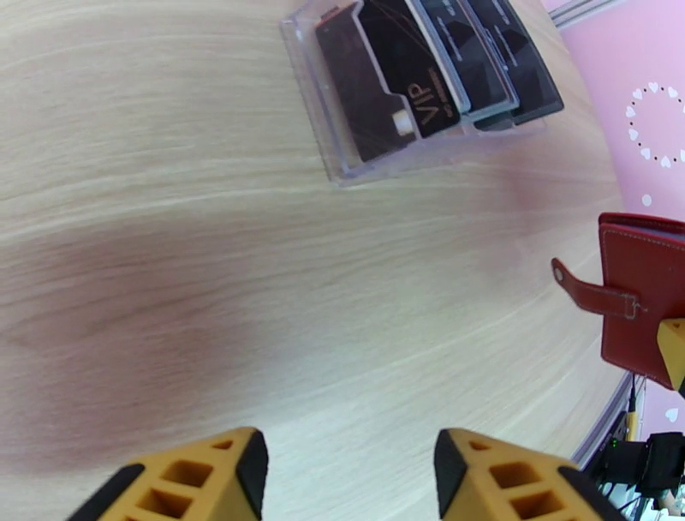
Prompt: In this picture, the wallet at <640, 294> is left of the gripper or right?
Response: right

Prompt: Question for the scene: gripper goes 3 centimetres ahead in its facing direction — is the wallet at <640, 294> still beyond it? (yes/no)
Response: yes

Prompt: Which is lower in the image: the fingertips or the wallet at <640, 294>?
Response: the fingertips

